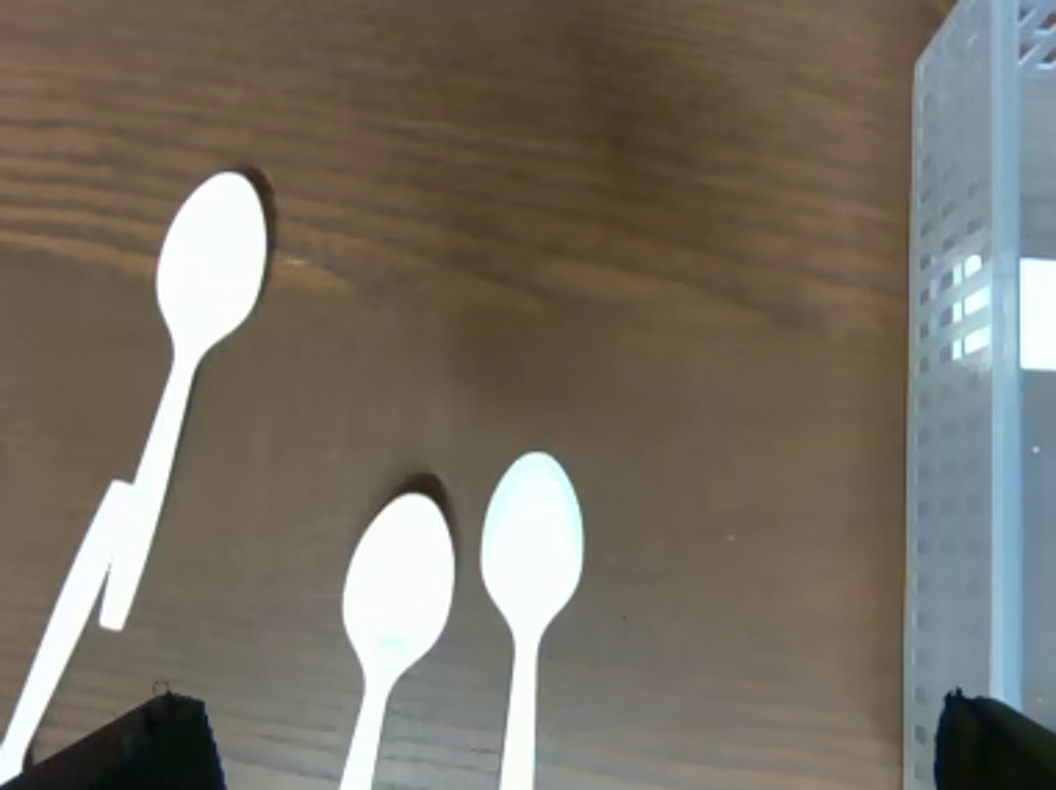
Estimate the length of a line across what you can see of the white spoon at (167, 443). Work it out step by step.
Real size ≈ 17.1 cm
Endpoints: (121, 628), (235, 174)
Size in the image = sqrt((235 - 121)^2 + (628 - 174)^2) = 468 px
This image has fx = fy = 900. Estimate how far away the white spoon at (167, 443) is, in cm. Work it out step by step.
Distance = focal length * real size / size in the image = 900 * 17.1 / 468 = 32.9 cm
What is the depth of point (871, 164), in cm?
36.5
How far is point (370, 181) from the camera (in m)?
0.35
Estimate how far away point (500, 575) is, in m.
0.33
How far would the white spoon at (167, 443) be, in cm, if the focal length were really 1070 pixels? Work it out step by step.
Distance = focal length * real size / size in the image = 1070 * 17.1 / 468 = 39.1 cm
